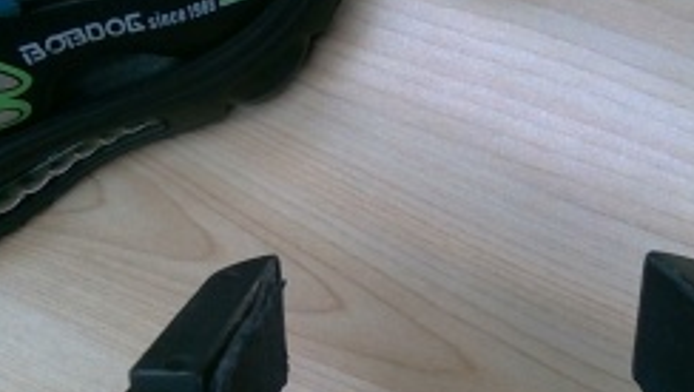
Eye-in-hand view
<question>Which is nearer to the camera, would you say: the spot at column 86, row 7 or the spot at column 388, row 194?
a: the spot at column 86, row 7
b: the spot at column 388, row 194</question>
<answer>a</answer>
<question>The spot at column 490, row 32 or the spot at column 140, row 46: which one is farther away from the camera?
a: the spot at column 140, row 46
b: the spot at column 490, row 32</question>
<answer>b</answer>
<question>How far does the camera sit from the spot at column 66, row 387?
a: 0.175 m
b: 1.267 m
c: 0.655 m
d: 0.339 m</question>
<answer>a</answer>
<question>what is distance between the spot at column 311, row 52 and the spot at column 66, row 387
a: 0.118 m
b: 0.171 m</question>
<answer>a</answer>
<question>Compute the depth of the spot at column 311, row 52 in camera coordinates.
a: 0.453 m
b: 0.189 m
c: 0.293 m
d: 0.702 m</question>
<answer>b</answer>
<question>How far is the spot at column 473, row 21 from me, looking through this camera?
a: 0.021 m
b: 0.044 m
c: 0.184 m
d: 0.090 m</question>
<answer>c</answer>
<question>Report the point-to-point distance between the spot at column 473, row 21 and the spot at column 86, row 7.
a: 0.190 m
b: 0.103 m
c: 0.056 m</question>
<answer>b</answer>
